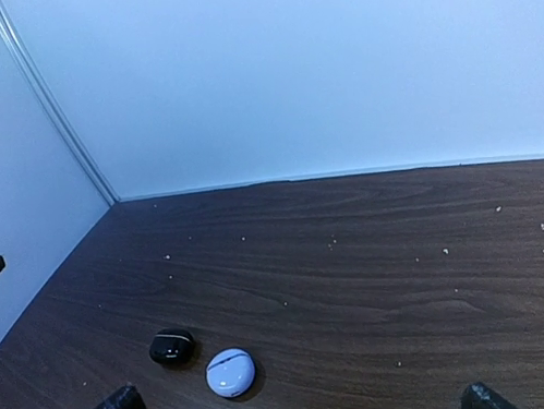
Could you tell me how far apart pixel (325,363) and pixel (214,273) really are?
approximately 22.4 centimeters
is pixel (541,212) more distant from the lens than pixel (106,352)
nope
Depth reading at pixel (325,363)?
approximately 31.4 centimeters
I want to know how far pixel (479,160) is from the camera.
approximately 44.9 centimeters
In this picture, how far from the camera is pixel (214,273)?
approximately 49.2 centimeters
